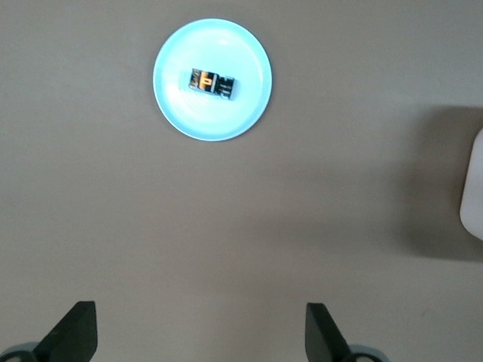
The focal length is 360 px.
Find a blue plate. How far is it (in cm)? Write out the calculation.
Pixel: (217, 46)
Endpoints: (212, 18), (212, 140)
Apparent size = 140 - 18 = 122 px
Actual size ~ 18.6 cm
Distance from the camera = focal length * actual size / apparent size = 360 * 18.6 / 122 = 54.9 cm
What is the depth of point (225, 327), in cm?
64.6
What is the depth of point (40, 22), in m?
0.566
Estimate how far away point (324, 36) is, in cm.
55.4
